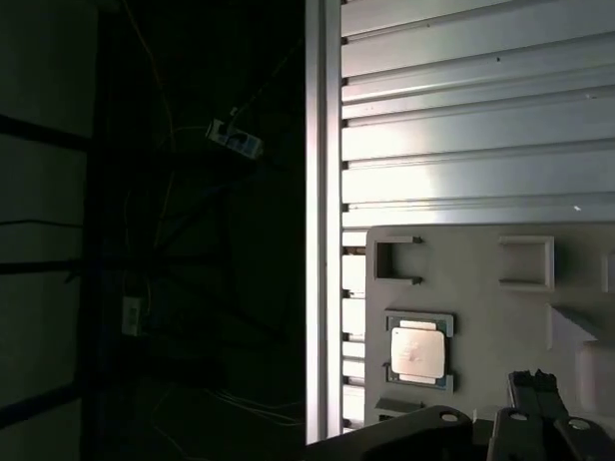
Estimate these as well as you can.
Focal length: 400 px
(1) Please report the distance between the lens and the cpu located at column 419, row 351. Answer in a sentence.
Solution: The distance between the lens and the cpu located at column 419, row 351 is 30.2 cm.
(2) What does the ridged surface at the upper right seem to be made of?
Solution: It seems to be made of bare, silvery metal, probably aluminium.
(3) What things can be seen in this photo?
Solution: There is a ridged metal table, a grey plate with raised holders, a square processor chip, part of a black gripper, and some cables and a power strip in the dark area to the left.
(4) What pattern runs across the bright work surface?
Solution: Parallel ridges and grooves
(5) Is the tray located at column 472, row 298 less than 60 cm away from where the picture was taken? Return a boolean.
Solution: True
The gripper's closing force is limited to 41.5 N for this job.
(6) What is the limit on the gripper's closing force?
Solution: The gripper's closing force is limited to 41.5 N.
